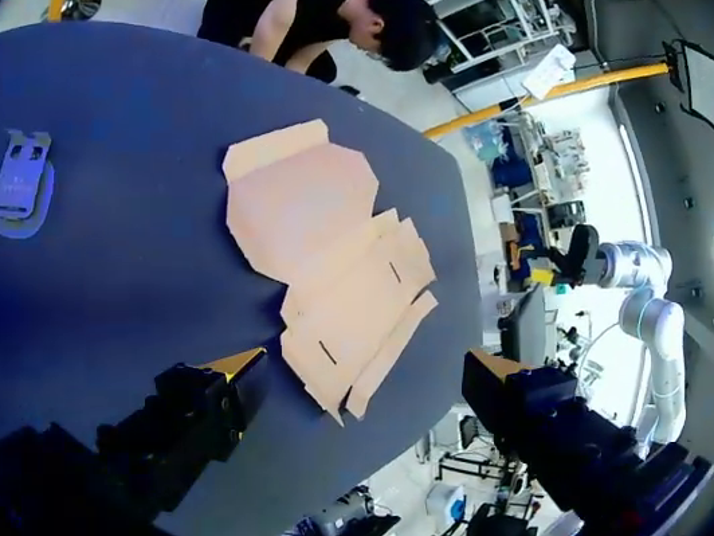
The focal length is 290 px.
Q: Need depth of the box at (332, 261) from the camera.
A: About 38.2 cm.
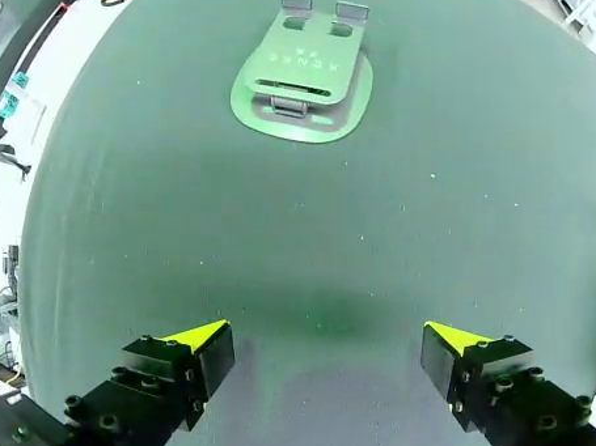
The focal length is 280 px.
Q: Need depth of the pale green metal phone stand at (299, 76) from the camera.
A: About 13.4 cm.
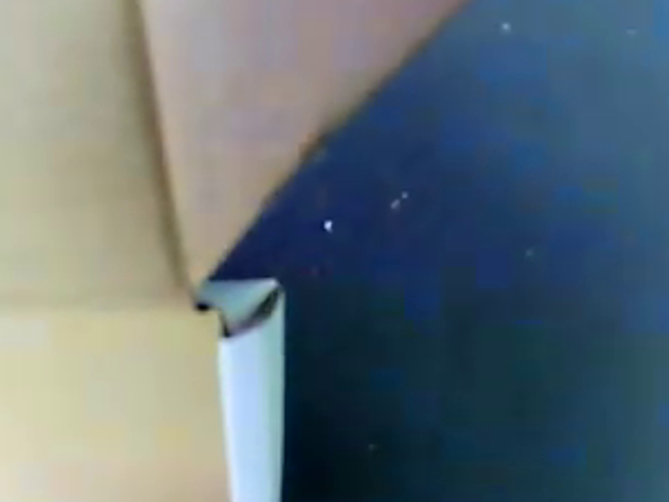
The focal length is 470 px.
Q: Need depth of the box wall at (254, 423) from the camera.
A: About 6.1 cm.
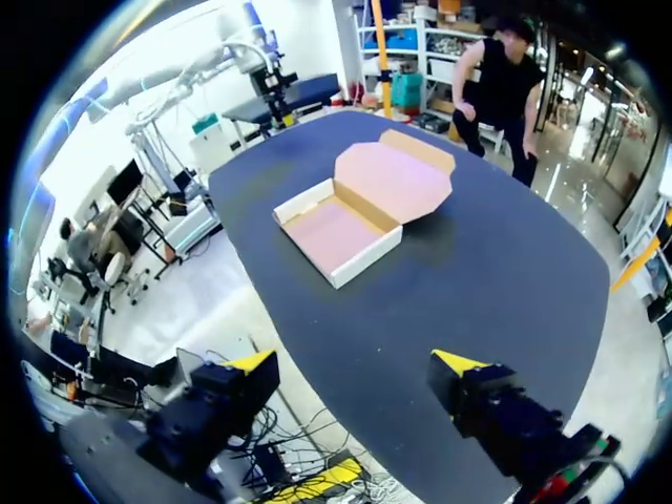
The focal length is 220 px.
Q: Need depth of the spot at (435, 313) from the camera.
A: About 30.2 cm.
